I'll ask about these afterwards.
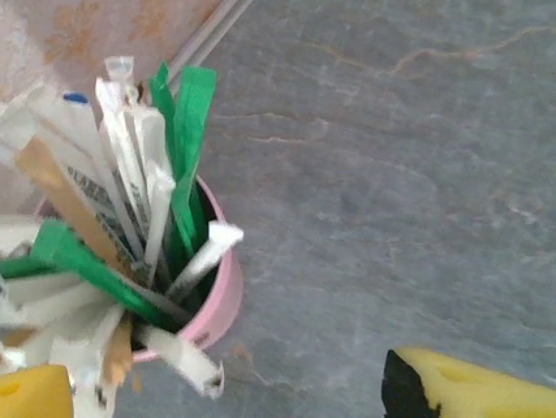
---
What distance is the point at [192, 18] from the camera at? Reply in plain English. The camera's distance to the point at [192, 18] comes out to 49.2 cm.
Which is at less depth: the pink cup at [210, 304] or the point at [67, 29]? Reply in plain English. Looking at the pink cup at [210, 304] and the point at [67, 29], the camera sits closer to the pink cup at [210, 304].
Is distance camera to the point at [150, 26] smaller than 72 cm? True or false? true
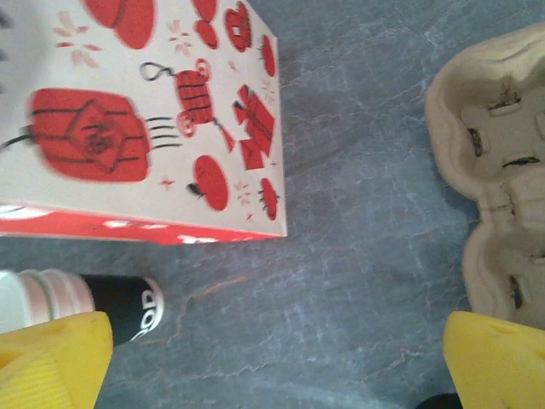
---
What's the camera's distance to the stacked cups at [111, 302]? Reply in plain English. From the viewpoint of this photo, the stacked cups at [111, 302] are 30.6 cm away.
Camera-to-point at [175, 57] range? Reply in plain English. The depth of the point at [175, 57] is 20.7 cm.
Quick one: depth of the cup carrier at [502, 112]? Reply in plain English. The cup carrier at [502, 112] lies at roughly 24.2 cm from the camera.
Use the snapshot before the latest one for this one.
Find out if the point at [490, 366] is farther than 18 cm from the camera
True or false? true
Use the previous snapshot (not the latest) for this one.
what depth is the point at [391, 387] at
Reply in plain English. The distance from the camera to the point at [391, 387] is 9.3 cm.
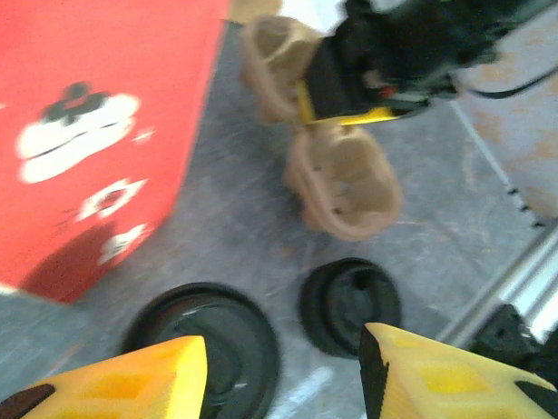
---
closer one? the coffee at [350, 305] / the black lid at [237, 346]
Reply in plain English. In the depth comparison of the coffee at [350, 305] and the black lid at [237, 346], the closer one is the black lid.
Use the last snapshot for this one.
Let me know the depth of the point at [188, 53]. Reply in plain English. The distance from the camera to the point at [188, 53] is 12.1 cm.
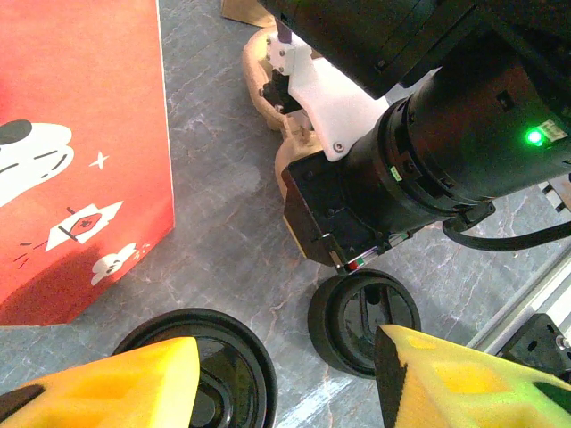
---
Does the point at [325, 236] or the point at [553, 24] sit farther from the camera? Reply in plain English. Depth comparison of the point at [325, 236] and the point at [553, 24]: the farther is the point at [325, 236].
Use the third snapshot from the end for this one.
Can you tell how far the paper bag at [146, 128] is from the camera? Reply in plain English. Measured from the camera, the paper bag at [146, 128] is 17.8 cm away.
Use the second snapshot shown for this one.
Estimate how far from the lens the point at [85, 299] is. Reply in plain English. The camera is separated from the point at [85, 299] by 28.1 cm.
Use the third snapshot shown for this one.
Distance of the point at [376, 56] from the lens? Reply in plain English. The point at [376, 56] appears at a camera distance of 22.2 cm.
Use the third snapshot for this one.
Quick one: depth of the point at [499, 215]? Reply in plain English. The point at [499, 215] appears at a camera distance of 48.1 cm.
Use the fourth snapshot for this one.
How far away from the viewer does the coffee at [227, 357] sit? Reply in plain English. The camera is separated from the coffee at [227, 357] by 17.5 cm.
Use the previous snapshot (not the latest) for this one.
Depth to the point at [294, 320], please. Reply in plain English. The image puts the point at [294, 320] at a depth of 33.1 cm.
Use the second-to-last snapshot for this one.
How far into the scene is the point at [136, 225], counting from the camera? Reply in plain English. Looking through the camera, the point at [136, 225] is about 24.8 cm away.
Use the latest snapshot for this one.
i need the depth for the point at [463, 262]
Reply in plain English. The scene depth at the point at [463, 262] is 38.3 cm.
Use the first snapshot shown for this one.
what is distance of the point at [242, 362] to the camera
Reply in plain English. The point at [242, 362] appears at a camera distance of 38.4 cm.
